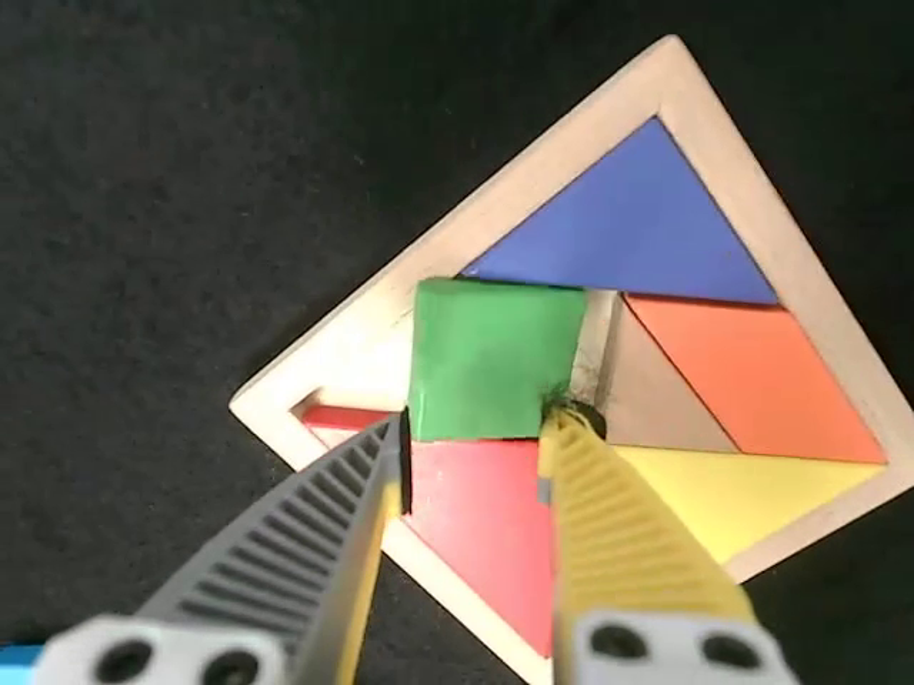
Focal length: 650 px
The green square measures 1.3 in across.
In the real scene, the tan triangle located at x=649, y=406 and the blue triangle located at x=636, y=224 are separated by 1.7 in, point to point.
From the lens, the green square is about 5.1 in away.
